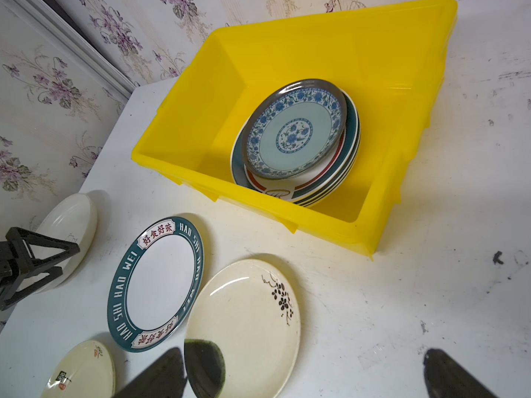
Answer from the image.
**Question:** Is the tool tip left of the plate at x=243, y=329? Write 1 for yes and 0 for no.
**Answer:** 0

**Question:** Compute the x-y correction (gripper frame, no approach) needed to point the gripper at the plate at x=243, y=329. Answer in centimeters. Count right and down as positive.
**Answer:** (-6.6, 15.5)

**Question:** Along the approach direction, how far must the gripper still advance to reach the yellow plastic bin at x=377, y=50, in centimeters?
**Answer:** 29.4

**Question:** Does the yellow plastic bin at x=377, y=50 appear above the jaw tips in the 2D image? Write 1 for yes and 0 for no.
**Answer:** 1

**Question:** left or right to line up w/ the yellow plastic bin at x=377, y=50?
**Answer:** right

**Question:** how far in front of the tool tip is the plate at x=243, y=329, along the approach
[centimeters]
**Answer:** 14.7

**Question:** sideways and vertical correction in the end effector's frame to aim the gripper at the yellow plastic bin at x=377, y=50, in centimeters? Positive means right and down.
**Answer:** (9.6, -12.1)

